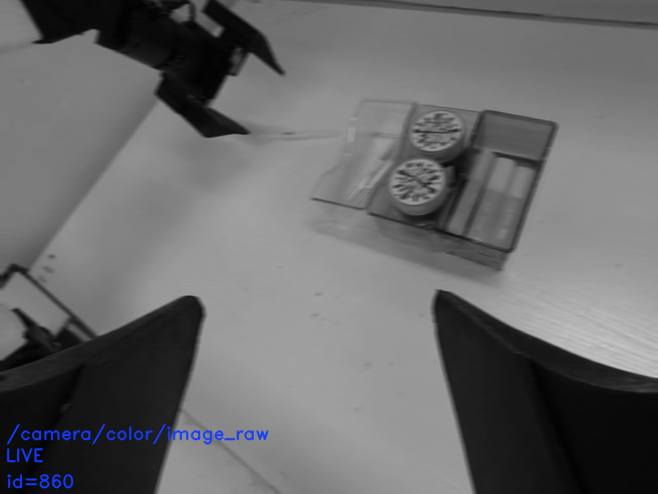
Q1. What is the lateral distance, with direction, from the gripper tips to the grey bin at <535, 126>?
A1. 22.8 cm right

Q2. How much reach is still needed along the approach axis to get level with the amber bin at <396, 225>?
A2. 22.6 cm

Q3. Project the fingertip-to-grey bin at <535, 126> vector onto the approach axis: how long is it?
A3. 30.2 cm

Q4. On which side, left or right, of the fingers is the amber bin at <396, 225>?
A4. right

